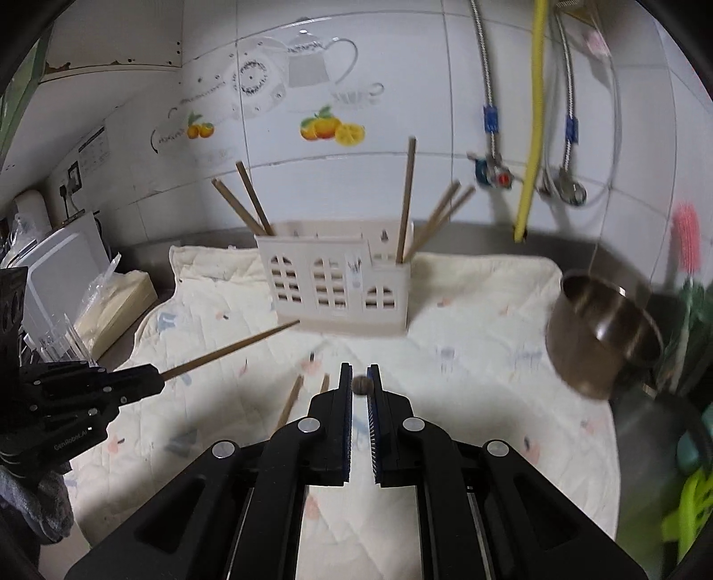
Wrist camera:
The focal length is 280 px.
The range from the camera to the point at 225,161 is 15.7 in.
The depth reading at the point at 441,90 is 11.7 in.
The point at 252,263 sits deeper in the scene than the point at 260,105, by 4.5 in.
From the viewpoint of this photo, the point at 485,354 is 12.8 in away.
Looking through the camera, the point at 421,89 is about 11.9 in away.
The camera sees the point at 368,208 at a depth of 16.8 in.
